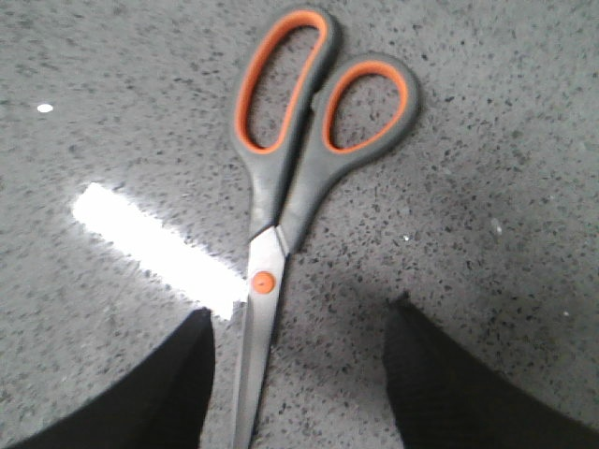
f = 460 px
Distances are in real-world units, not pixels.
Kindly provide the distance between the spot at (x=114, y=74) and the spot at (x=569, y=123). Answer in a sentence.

The direct distance between the spot at (x=114, y=74) and the spot at (x=569, y=123) works out to 8.0in.

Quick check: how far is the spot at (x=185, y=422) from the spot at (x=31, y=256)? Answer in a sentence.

The real-world distance between the spot at (x=185, y=422) and the spot at (x=31, y=256) is approximately 6.4in.

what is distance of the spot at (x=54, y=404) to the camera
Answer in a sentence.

The photo places the spot at (x=54, y=404) at a depth of 8.1in.

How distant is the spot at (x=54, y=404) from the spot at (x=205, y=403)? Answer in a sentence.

The actual distance between the spot at (x=205, y=403) and the spot at (x=54, y=404) is close to 5.6in.

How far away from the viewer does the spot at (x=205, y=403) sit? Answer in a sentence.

The spot at (x=205, y=403) has a depth from the camera of 4.1in.

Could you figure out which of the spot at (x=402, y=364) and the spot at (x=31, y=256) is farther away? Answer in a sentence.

Of the spot at (x=402, y=364) and the spot at (x=31, y=256), the one farther from the camera is the spot at (x=31, y=256).

